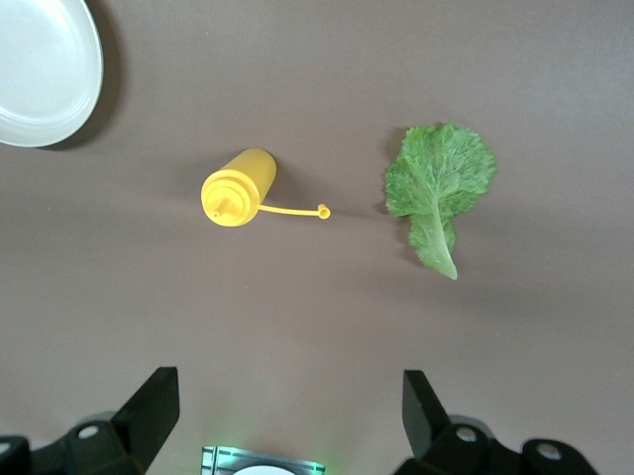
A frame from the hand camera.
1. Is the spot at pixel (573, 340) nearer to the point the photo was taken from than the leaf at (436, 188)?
No
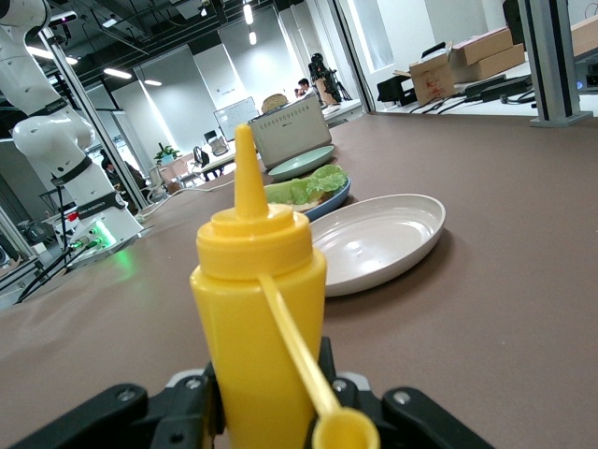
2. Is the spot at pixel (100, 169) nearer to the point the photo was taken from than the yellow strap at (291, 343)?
No
